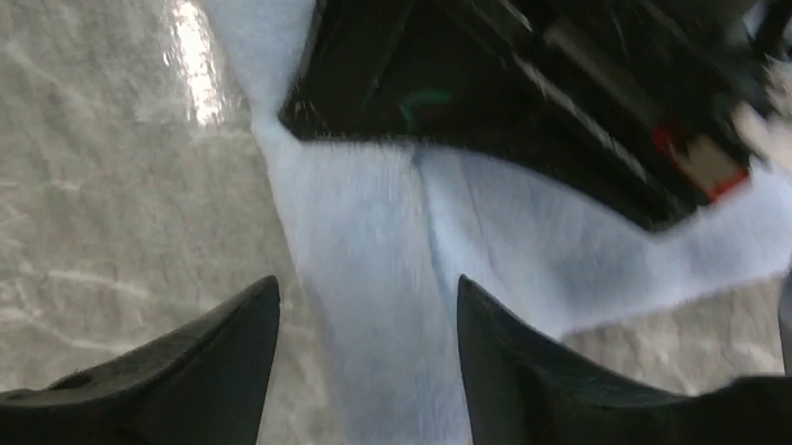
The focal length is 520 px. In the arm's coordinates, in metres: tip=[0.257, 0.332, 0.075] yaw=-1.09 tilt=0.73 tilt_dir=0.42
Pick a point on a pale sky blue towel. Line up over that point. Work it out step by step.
Pale sky blue towel: pixel (386, 223)
Where the gripper would land: (365, 270)
Offset right in the picture ≈ 0.007 m
Offset up in the picture ≈ 0.016 m
Picture right, in the arm's axes = (cos(yaw), sin(yaw)) = (cos(-1.09), sin(-1.09)) = (0.462, -0.887)
Picture up, in the arm's axes = (-sin(yaw), cos(yaw)) = (0.887, 0.462)
Move = offset right × picture right + offset up × picture up = 0.007 × (0.462, -0.887) + 0.016 × (0.887, 0.462) = (0.017, 0.001) m
New position = tip + move = (0.257, 0.332) + (0.017, 0.001) = (0.274, 0.333) m
Distance to move = √(0.017² + 0.001²) = 0.017 m
Already lined up (within 0.02 m)? 0.017 < 0.02, so yes
